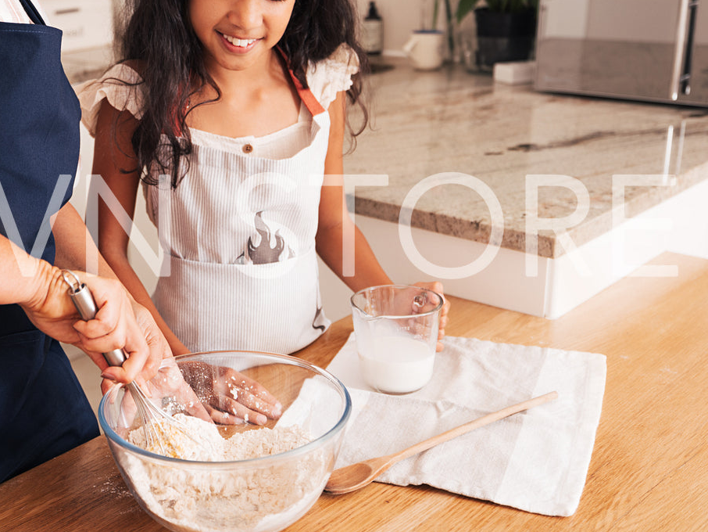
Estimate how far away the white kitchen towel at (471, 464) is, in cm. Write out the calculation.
Edge pixels: (327, 369), (601, 409)
Real size across the line of sight ≈ 27.8 cm
Size in the image = √((601 - 327)² + (409 - 369)²) = 277 px
Focal length ≈ 870 px
Depth = focal length × real size / size in the image = 870 × 27.8 / 277 = 87.3 cm
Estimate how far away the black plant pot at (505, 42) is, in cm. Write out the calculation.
Edge pixels: (487, 7), (487, 69)
Real size across the line of sight ≈ 16.2 cm
Size in the image = 69 - 7 = 62 px
Depth = focal length × real size / size in the image = 870 × 16.2 / 62 = 227.3 cm
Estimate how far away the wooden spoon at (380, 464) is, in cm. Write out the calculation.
Edge pixels: (326, 482), (557, 397)
Real size across the line of sight ≈ 21.9 cm
Size in the image = √((557 - 326)² + (482 - 397)²) = 246 px
Depth = focal length × real size / size in the image = 870 × 21.9 / 246 = 77.5 cm
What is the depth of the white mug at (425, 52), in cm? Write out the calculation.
Edge pixels: (402, 49), (443, 49)
Real size across the line of sight ≈ 11.3 cm
Size in the image = 443 - 402 = 41 px
Depth = focal length × real size / size in the image = 870 × 11.3 / 41 = 239.8 cm
